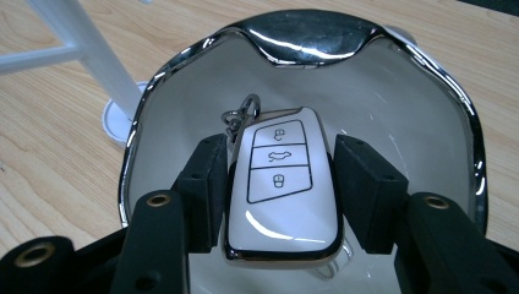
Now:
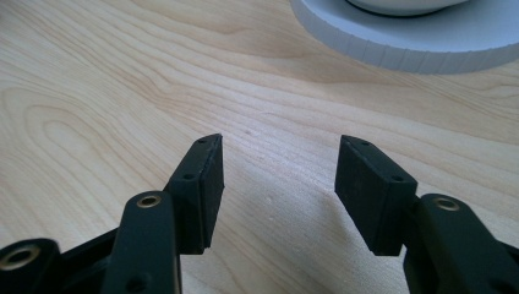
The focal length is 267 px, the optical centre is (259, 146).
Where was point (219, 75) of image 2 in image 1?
out of view
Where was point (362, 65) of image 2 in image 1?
out of view
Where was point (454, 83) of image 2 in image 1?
out of view
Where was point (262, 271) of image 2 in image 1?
out of view
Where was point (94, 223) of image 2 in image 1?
out of view
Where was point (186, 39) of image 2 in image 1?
hidden
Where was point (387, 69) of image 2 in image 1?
out of view
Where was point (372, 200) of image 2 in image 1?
on the gripper
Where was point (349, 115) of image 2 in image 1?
out of view
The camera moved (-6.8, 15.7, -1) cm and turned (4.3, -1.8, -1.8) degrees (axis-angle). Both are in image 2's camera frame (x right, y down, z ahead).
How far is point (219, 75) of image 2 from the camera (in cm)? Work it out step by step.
Same point in image 1: out of view, so can't triangulate
Estimated depth ≈ 16.3 cm
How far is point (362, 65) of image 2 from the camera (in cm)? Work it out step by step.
Same point in image 1: out of view, so can't triangulate
Estimated depth ≈ 15.6 cm
